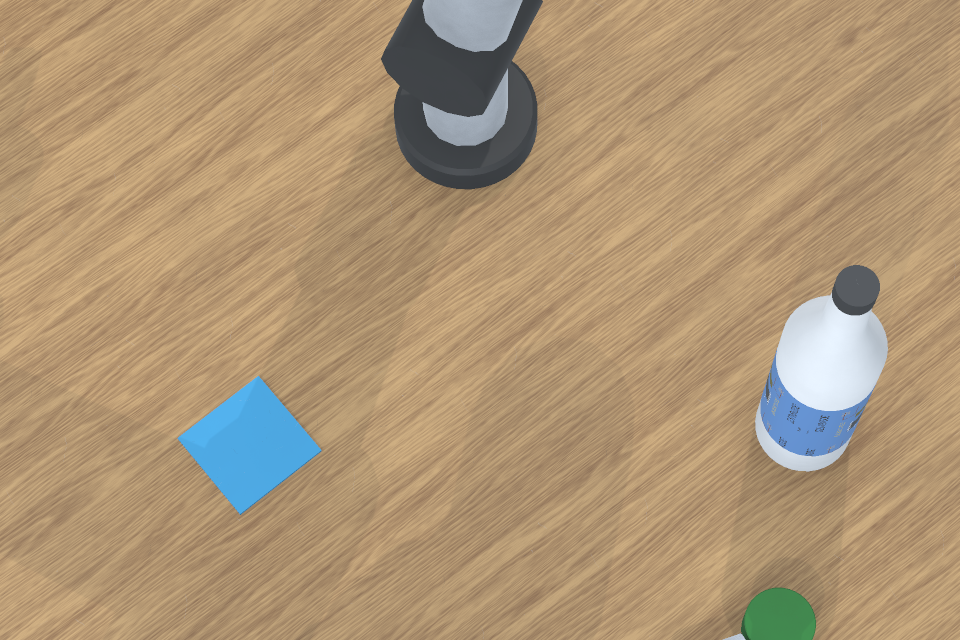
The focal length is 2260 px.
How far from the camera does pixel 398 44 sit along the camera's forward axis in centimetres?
168.7

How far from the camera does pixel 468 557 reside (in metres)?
1.756

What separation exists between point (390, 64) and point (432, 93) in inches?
1.57

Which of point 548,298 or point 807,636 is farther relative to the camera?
point 548,298

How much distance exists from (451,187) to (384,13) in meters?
0.175

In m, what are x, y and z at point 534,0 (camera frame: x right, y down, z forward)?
(0.042, -0.243, 1.721)

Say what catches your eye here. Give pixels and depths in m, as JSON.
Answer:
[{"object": "tile", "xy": [249, 445], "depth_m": 1.788}]

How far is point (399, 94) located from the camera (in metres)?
1.860

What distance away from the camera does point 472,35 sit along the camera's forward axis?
5.423ft

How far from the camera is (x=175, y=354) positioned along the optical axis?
181.9 centimetres

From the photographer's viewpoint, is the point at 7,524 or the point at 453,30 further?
the point at 7,524

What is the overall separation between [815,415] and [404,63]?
40.5 cm

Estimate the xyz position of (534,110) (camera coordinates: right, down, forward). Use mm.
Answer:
(45, -172, 1854)

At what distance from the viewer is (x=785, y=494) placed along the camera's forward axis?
1.771 meters

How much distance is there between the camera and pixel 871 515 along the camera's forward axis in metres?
1.764

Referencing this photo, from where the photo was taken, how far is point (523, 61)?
190.8 cm

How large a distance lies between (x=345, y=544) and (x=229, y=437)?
0.128 meters
